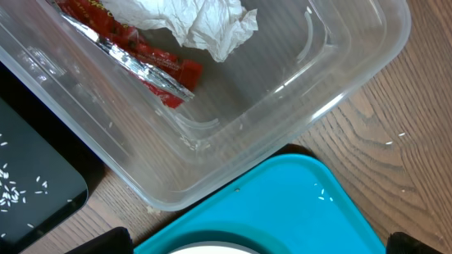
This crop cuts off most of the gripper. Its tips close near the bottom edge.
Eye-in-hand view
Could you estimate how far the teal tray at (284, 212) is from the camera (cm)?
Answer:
28.8cm
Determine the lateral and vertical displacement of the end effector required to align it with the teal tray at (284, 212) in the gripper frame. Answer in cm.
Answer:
right 2.6cm, then down 11.7cm
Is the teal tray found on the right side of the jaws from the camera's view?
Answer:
yes
